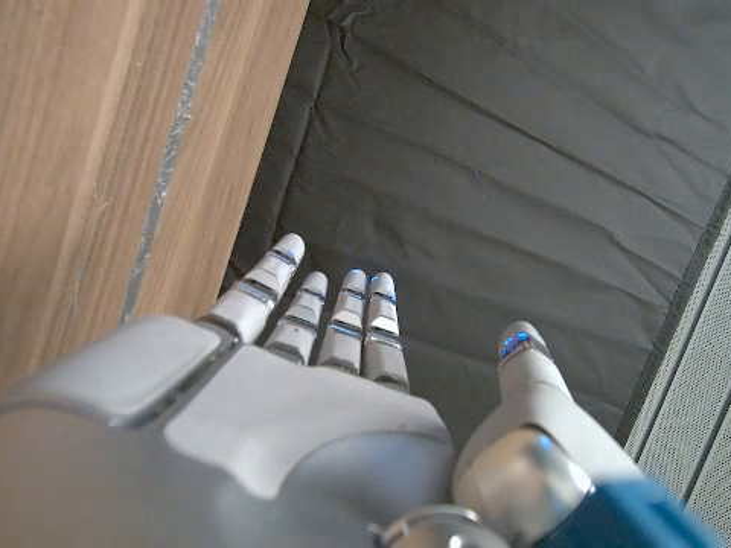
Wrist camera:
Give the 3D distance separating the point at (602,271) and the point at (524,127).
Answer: 28.5 cm
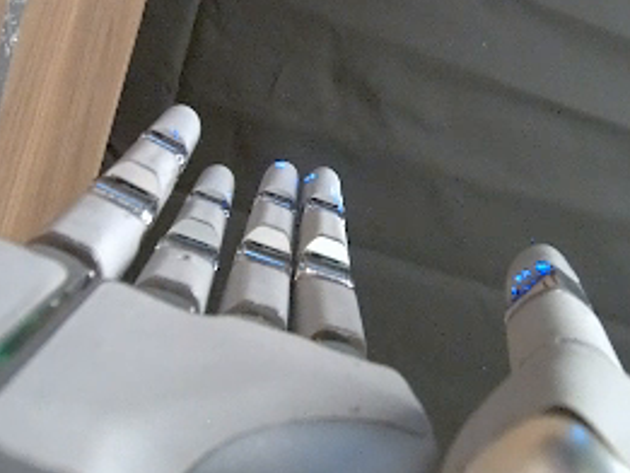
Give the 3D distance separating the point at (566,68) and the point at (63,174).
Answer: 50.5 cm
